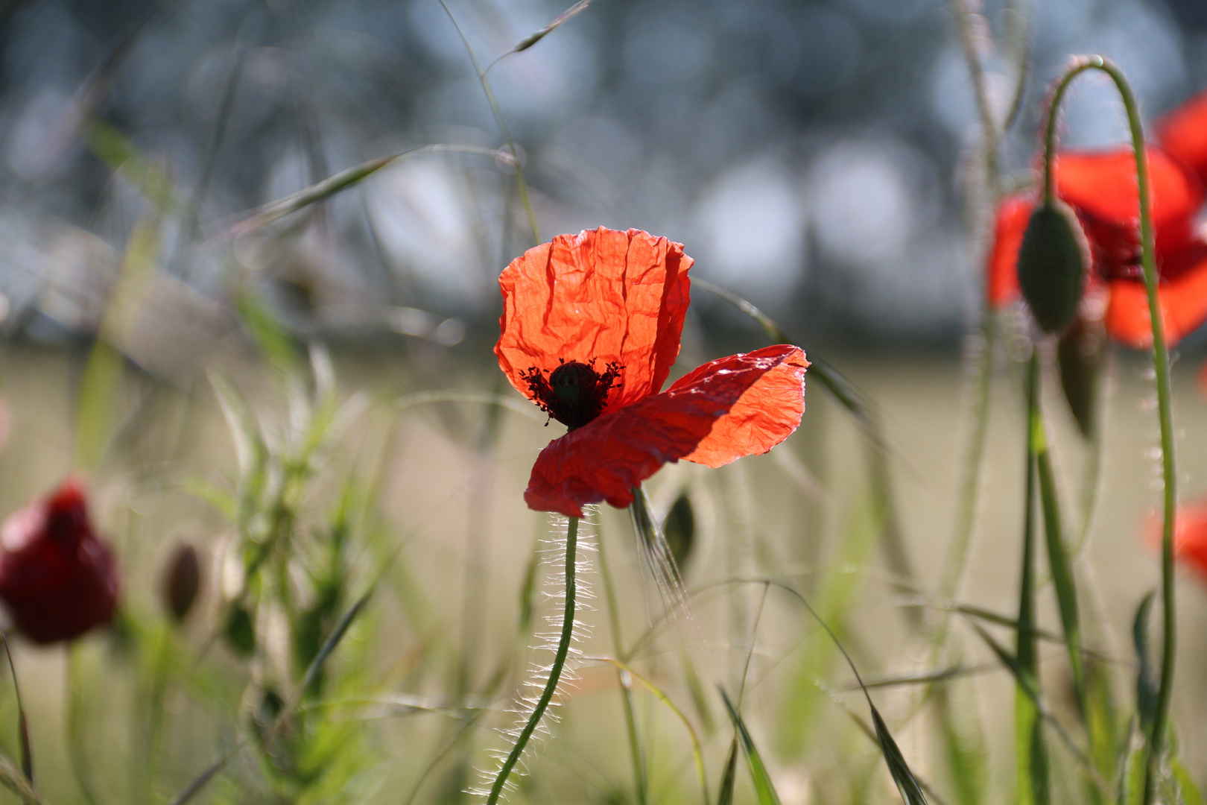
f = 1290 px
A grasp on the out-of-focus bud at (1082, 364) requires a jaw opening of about 0.009 meters.
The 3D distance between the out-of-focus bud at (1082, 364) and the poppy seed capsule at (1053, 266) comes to 0.047 meters.
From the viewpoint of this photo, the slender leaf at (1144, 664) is 0.201 meters away.
